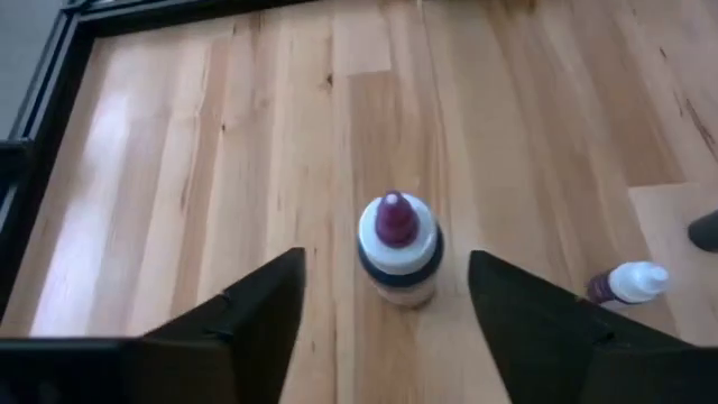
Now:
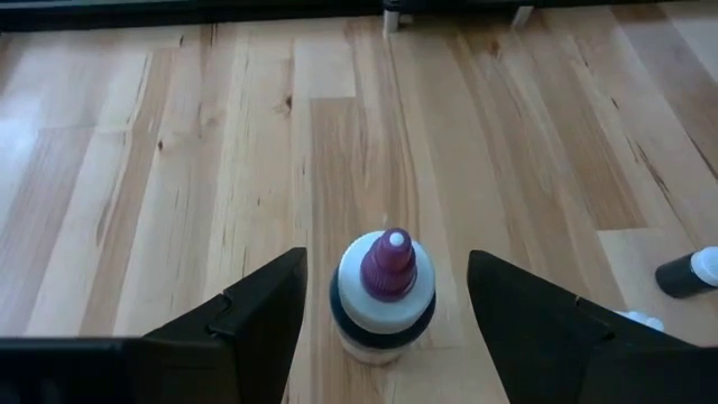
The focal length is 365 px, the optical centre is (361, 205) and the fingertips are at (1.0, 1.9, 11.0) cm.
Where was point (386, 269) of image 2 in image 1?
[391, 224]
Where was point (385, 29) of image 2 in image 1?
out of view
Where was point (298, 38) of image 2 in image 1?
[337, 16]
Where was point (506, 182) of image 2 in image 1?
[536, 143]
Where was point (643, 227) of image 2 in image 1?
[680, 182]
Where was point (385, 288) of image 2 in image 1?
[393, 238]
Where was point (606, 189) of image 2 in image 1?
[642, 145]
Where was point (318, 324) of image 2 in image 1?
[357, 273]
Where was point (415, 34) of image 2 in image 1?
[449, 1]
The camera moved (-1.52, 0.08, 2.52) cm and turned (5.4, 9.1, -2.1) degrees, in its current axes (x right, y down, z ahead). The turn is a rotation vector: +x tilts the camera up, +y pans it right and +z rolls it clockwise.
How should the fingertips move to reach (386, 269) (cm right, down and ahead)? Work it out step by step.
Match in image 1: (391, 224)
Lens distortion: small
Without the rotation = (391, 224) rotated by (-5.4, -9.1, 2.1) degrees = (332, 259)
Disparity in x = 332 - 386 = -54 px
Pixels from centre = 332 - 361 = -29 px
Depth = (focal length * move right - pixels from centre * move ahead) / disparity = (365 * (-1.52) - (-29) * 2.52) / (-54) = (-554.8 - (-73.08)) / (-54) = -481.72 / (-54) = 8.9 cm
Right of the camera = (x - centre x) * depth / focal length = (386 - 361) * 8.9 / 365 = 0.6 cm
Down from the camera = (y - centre y) * depth / focal length = (269 - 205) * 8.9 / 365 = 1.6 cm
Offset = (right, down, depth) - fingertips = (0.6, 1.6, 8.9) - (1.0, 1.9, 11.0) = (-0.4, -0.3, -2.1) cm
Between the fingers? yes
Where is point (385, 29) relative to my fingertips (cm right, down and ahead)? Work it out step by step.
Match in image 1: out of view, so can't triangulate
Estimated depth: about 28.9 cm
Right of the camera = (x - centre x) * depth / focal length = (385 - 361) * 28.9 / 365 = 1.9 cm
Down from the camera = (y - centre y) * depth / focal length = (29 - 205) * 28.9 / 365 = -13.9 cm
Offset = (right, down, depth) - fingertips = (1.9, -13.9, 28.9) - (1.0, 1.9, 11.0) = (0.9, -15.8, 17.9) cm
Between the fingers? no
